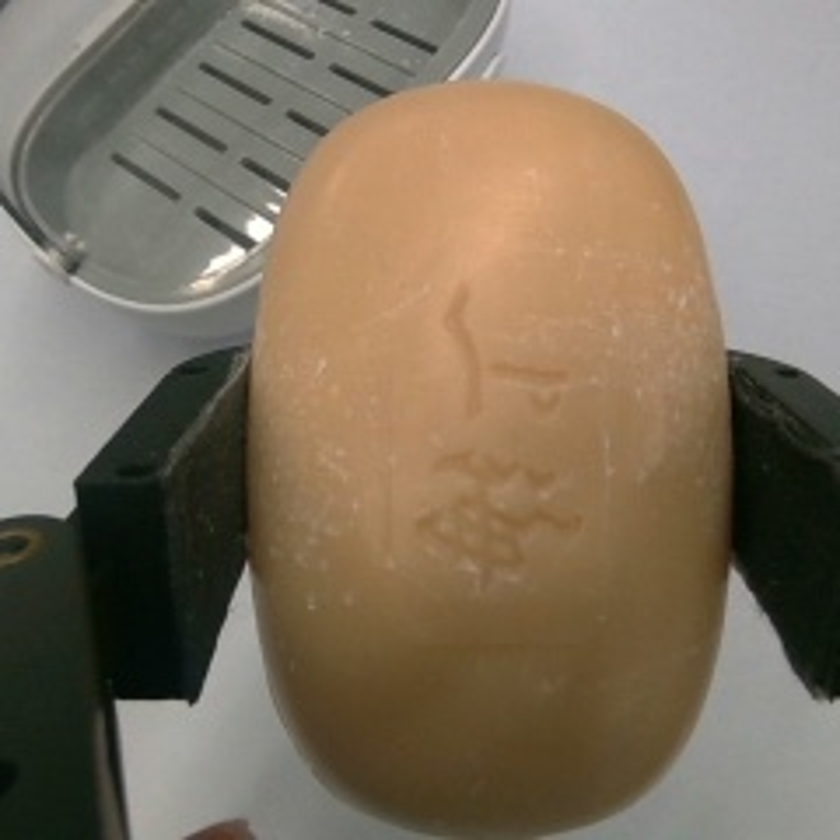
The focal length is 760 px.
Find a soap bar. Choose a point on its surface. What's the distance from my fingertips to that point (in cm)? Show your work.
Where the fingertips would meet: at (467, 387), depth ≈ 10.8 cm
Soap bar: at (491, 453), depth ≈ 7.7 cm
Forward = object depth − fingertip depth = 7.7 − 10.8 = -3.1 cm
Right of the fingertips ≈ 0.1 cm
Down from the fingertips ≈ 0.8 cm
Straight-line distance = √(forward² + right² + down²) = √((-3.1)² + 0.1² + 0.8²) = 3.2 cm
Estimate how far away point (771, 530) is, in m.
0.09
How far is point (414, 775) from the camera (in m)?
0.08
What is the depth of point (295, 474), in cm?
8.2
